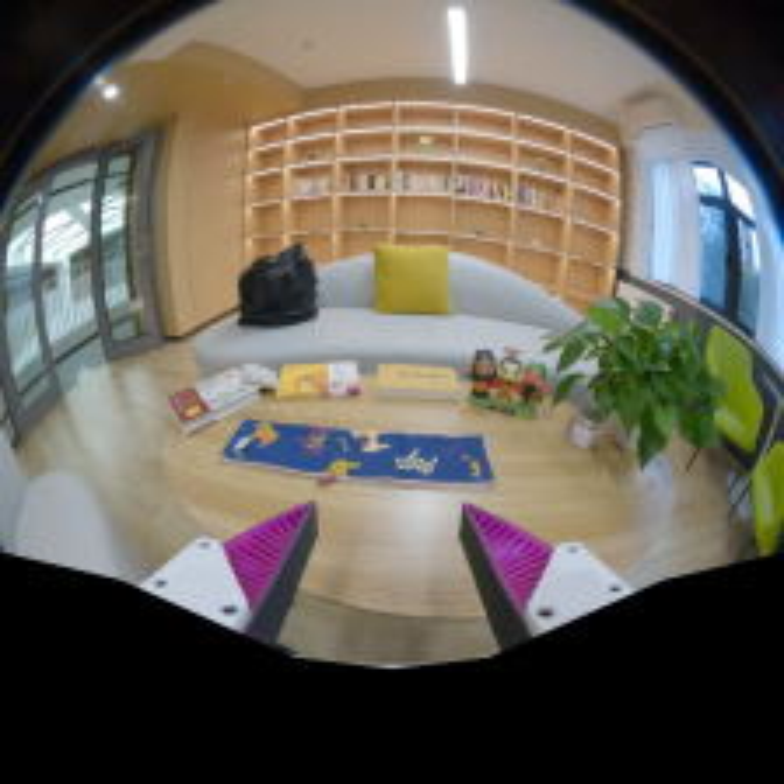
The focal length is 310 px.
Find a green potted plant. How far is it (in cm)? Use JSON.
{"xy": [645, 369], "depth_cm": 41.2}
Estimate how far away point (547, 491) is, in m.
0.471
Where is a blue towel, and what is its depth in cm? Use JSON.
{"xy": [358, 453], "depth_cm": 54.0}
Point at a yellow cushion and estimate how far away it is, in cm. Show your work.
Location: (414, 281)
Endpoints: (376, 280), (446, 280)
Apparent size = 446 - 376 = 70 px
Real size: about 35.9 cm
Distance from the camera = focal length * real size / apparent size = 310 * 35.9 / 70 = 159.0 cm
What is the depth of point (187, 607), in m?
0.052
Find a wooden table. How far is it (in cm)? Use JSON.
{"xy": [386, 551], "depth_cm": 37.6}
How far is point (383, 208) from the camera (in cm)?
266.6
